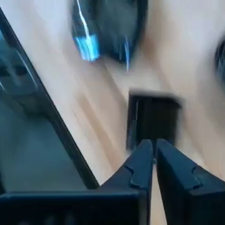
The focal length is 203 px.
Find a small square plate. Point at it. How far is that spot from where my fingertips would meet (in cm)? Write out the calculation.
Where the fingertips would meet: pixel (156, 147), depth ≈ 10.9 cm
Small square plate: pixel (152, 117), depth ≈ 19.6 cm
Forward = object depth - fingertip depth = 19.6 - 10.9 = 8.7 cm
Right of the fingertips ≈ 0.5 cm
Down from the fingertips ≈ -1.3 cm
Total distance = √(forward² + right² + down²) = √(8.7² + 0.5² + (-1.3)²) = 8.8 cm
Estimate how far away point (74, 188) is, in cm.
26.6
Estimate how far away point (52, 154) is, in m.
0.28
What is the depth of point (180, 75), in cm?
18.5
